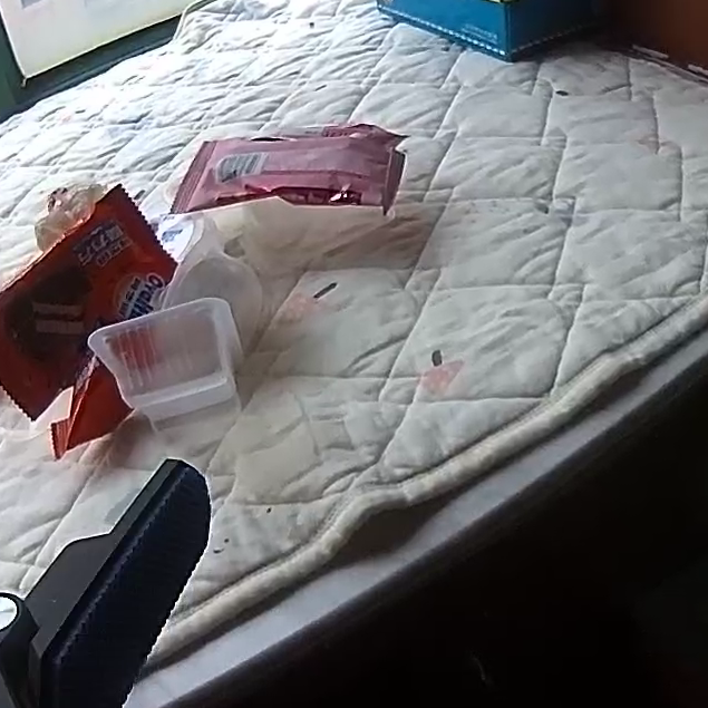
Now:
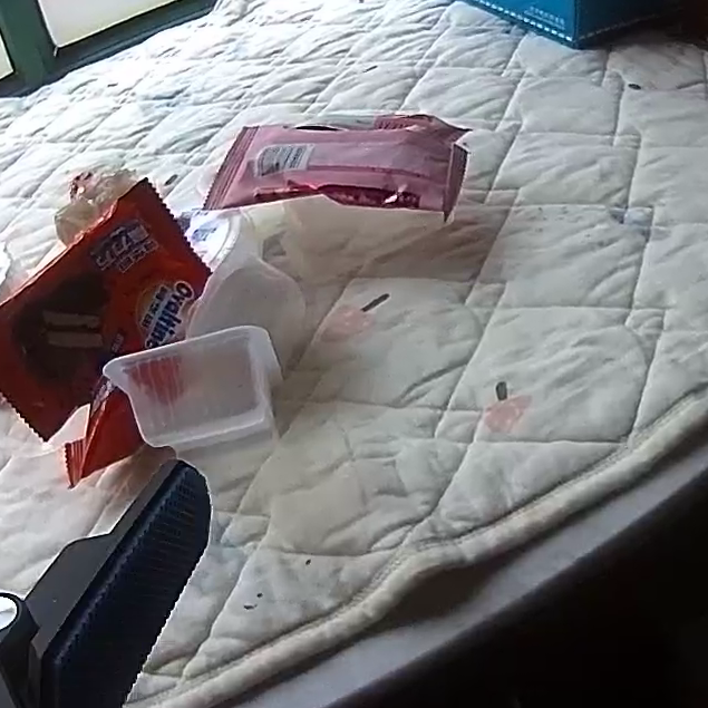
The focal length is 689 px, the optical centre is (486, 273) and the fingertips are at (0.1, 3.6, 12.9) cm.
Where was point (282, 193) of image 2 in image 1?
[240, 196]
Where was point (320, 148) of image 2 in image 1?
[273, 156]
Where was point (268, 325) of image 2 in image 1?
[230, 301]
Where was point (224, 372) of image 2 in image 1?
[192, 338]
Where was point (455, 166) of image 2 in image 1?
[393, 167]
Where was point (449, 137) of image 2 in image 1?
[389, 142]
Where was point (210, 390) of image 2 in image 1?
[182, 361]
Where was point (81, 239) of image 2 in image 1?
[62, 240]
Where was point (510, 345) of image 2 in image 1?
[444, 319]
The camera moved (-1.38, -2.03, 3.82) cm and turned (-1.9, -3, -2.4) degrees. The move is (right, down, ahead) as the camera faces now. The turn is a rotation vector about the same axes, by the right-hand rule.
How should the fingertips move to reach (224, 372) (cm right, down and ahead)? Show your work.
Match in image 1: (192, 338)
Lens distortion: noticeable, but triangulation still works here
With the camera's turn undone = (192, 338) rotated by (1.9, 3, 2.4) degrees = (232, 303)
Shift in y = 303 - 372 = -69 px
Pixels from centre = 303 - 273 = 30 px
Depth = (focal length · move down - pixels from centre · move ahead) / shift = (689 · (-2.03) - 30 · 3.82) / (-69) = (-1398.67 - 114.6) / (-69) = -1513.27 / (-69) = 21.9 cm
Right of the camera ≈ -8.9 cm
Down from the camera ≈ 3.4 cm
Offset = (right, down, depth) - fingertips = (-8.9, 3.4, 21.9) - (0.1, 3.6, 12.9) = (-9.0, -0.2, 9.0) cm
Between the fingers? no
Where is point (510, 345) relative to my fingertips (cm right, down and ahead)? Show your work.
Match in image 1: (444, 319)
Lens distortion: small
With the camera's turn undone = (444, 319) rotated by (1.9, 3, 2.4) degrees = (479, 295)
Shift in y = 295 - 345 = -50 px
Pixels from centre = 295 - 273 = 22 px
Depth = (focal length · move down - pixels from centre · move ahead) / shift = (689 · (-2.03) - 22 · 3.82) / (-50) = (-1398.67 - 84.04) / (-50) = -1482.71 / (-50) = 29.7 cm
Right of the camera = (x - centre x) · depth / focal length = (510 - 486) · 29.7 / 689 = 1.0 cm
Down from the camera = (y - centre y) · depth / focal length = (345 - 273) · 29.7 / 689 = 3.1 cm
Offset = (right, down, depth) - fingertips = (1.0, 3.1, 29.7) - (0.1, 3.6, 12.9) = (0.9, -0.5, 16.8) cm
Between the fingers? no
